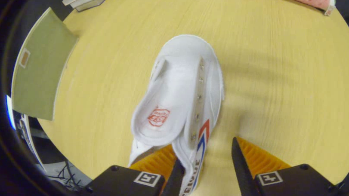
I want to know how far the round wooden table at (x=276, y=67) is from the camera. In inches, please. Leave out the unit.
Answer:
6.2
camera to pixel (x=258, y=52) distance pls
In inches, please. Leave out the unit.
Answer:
6.7
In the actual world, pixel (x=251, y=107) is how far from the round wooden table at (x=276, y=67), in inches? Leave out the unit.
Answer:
3.2
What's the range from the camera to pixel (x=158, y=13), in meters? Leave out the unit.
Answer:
0.240
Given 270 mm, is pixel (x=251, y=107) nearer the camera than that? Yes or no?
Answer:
yes
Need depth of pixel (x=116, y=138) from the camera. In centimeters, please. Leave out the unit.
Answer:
21.2
